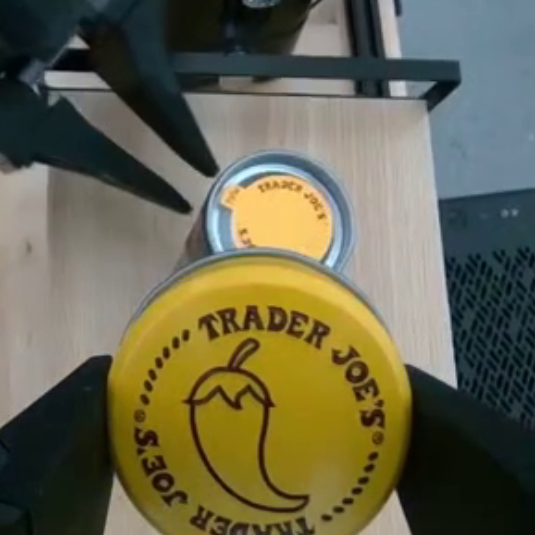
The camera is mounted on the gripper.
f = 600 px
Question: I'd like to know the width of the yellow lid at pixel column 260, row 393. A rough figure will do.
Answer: 2 in

